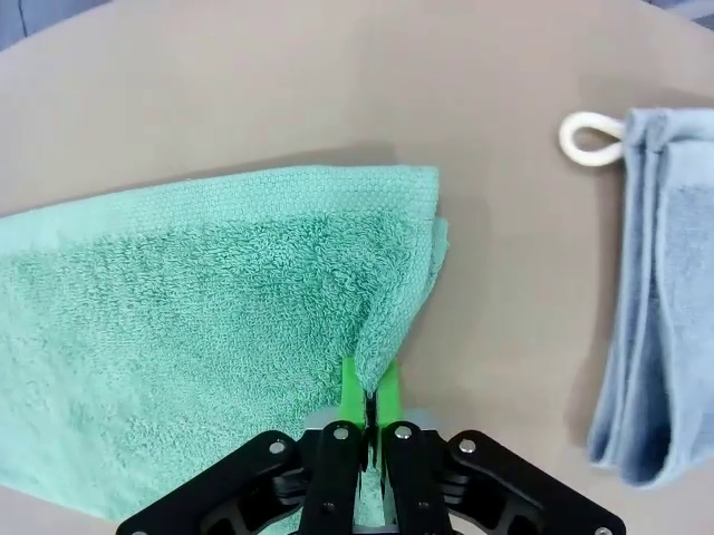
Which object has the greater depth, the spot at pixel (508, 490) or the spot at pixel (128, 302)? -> spot at pixel (128, 302)
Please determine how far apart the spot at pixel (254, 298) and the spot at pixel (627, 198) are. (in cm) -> 14.4
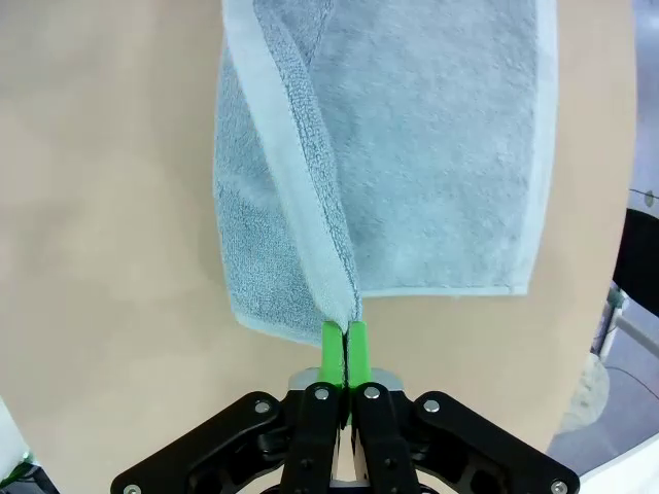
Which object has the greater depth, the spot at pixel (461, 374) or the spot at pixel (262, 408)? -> spot at pixel (461, 374)
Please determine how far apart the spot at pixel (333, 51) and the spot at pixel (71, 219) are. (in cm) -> 20.0
